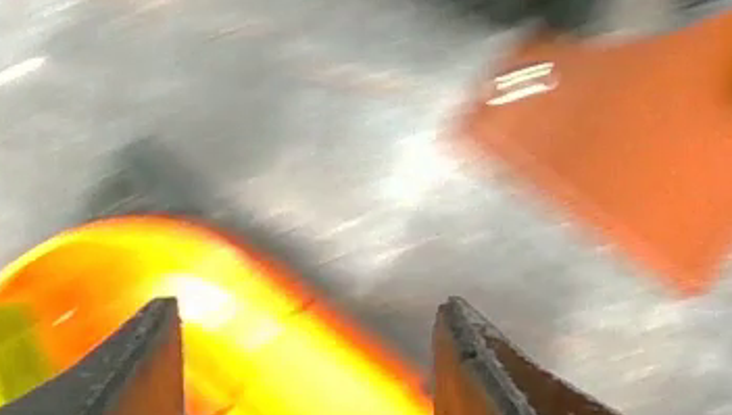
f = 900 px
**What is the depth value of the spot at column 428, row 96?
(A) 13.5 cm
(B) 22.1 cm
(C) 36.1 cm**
(B) 22.1 cm

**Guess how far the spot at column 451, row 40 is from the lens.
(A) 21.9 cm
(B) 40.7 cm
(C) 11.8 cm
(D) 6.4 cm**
(A) 21.9 cm

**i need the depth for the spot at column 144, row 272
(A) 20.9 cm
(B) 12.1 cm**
(A) 20.9 cm

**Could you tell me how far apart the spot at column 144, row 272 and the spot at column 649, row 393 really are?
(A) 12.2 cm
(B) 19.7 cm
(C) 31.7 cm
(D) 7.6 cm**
(A) 12.2 cm

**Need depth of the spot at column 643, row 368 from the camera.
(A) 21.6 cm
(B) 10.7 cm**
(A) 21.6 cm

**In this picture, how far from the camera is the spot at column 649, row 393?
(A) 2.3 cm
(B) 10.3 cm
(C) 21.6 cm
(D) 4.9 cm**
(C) 21.6 cm

